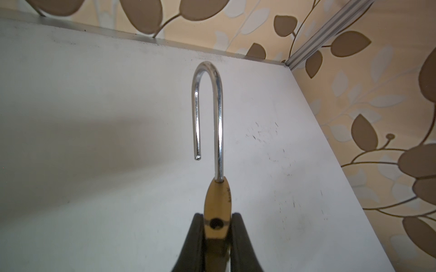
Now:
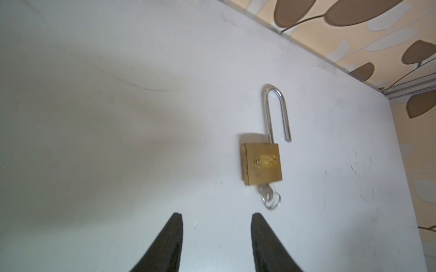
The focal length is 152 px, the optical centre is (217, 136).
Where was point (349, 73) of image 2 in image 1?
[245, 56]
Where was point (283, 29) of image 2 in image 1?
[153, 35]
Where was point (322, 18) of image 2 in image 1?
[181, 17]
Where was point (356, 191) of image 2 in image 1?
[263, 156]
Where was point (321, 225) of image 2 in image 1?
hidden
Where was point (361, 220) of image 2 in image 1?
[274, 180]
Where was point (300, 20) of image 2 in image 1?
[162, 23]
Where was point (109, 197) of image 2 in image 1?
out of view
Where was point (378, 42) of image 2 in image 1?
[246, 24]
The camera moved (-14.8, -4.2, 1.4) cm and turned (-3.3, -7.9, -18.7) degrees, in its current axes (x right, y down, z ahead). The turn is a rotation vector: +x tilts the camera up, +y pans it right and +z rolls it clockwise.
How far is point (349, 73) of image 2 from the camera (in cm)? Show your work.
In image 1: (245, 56)
Lens distortion: small, but non-square pixels can throw off triangulation
Depth ≈ 43.2 cm
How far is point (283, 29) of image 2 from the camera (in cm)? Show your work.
In image 1: (153, 35)
Lens distortion: small, but non-square pixels can throw off triangulation
Depth ≈ 30.1 cm
